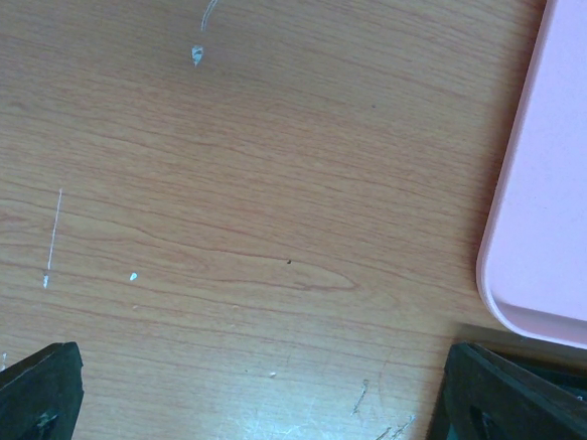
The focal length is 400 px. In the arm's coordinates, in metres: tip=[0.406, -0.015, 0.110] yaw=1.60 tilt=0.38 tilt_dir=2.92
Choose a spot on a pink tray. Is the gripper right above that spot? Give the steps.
Pink tray: at (532, 263)
Where the gripper would land: (244, 284)
Error right in the picture ≈ 0.148 m
Error up in the picture ≈ 0.008 m
Picture right, in the arm's axes = (cos(yaw), sin(yaw)) = (cos(1.60), sin(1.60)) = (-0.029, 1.000)
Picture up, in the arm's axes = (-sin(yaw), cos(yaw)) = (-1.000, -0.029)
Move = error right × picture right + error up × picture up = 0.148 × (-0.029, 1.000) + 0.008 × (-1.000, -0.029) = (-0.012, 0.148) m
Target = tip + move = (0.406, -0.015) + (-0.012, 0.148) = (0.394, 0.133) m
Length of the move = √((-0.012)² + 0.148²) = 0.148 m
Lined up (within 0.02 m)? 0.148 ≥ 0.02, so no
